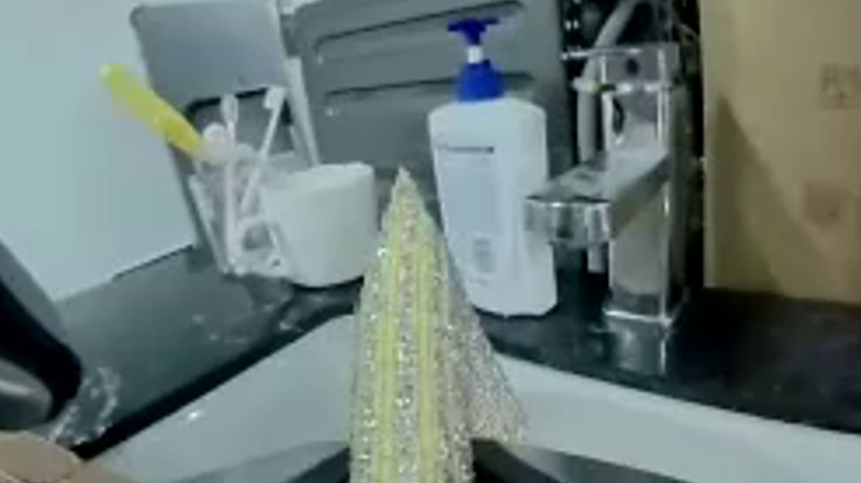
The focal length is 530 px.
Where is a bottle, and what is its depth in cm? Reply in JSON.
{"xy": [491, 141], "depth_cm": 32.5}
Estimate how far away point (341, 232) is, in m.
0.433
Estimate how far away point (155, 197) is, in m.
2.044
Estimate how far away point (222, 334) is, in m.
0.379
